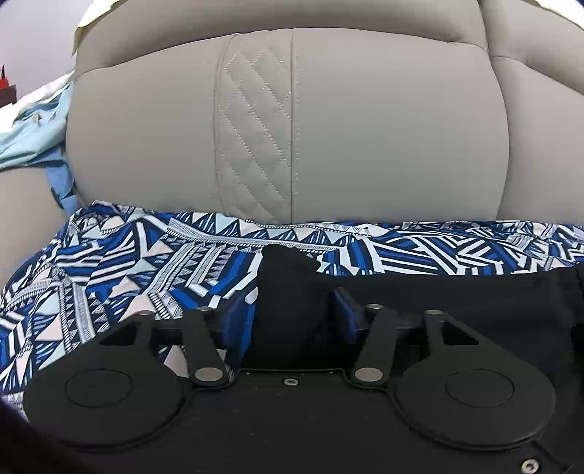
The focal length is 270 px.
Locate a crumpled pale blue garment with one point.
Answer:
(33, 135)

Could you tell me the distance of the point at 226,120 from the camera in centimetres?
24.6

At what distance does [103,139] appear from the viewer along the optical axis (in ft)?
0.900

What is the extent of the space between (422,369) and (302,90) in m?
0.244

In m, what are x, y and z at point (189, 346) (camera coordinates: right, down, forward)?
(-0.031, 0.034, 0.072)

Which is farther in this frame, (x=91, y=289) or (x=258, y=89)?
(x=258, y=89)

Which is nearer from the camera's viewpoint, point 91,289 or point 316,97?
point 91,289

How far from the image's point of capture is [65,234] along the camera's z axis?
9.76 inches

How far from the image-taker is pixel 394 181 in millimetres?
257

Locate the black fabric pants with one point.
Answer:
(288, 291)

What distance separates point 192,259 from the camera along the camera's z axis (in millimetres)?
222

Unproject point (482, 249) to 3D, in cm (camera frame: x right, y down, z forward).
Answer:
(18.1, 1.8, 21.5)

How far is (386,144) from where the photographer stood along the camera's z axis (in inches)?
9.61

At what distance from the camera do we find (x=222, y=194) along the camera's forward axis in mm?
274

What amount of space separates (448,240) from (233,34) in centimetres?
31.8

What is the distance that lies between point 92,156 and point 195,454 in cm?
38.0

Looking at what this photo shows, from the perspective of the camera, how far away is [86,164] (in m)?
0.288

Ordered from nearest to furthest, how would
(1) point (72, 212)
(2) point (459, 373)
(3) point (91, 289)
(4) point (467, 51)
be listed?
(2) point (459, 373), (3) point (91, 289), (4) point (467, 51), (1) point (72, 212)

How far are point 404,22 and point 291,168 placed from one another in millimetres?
225
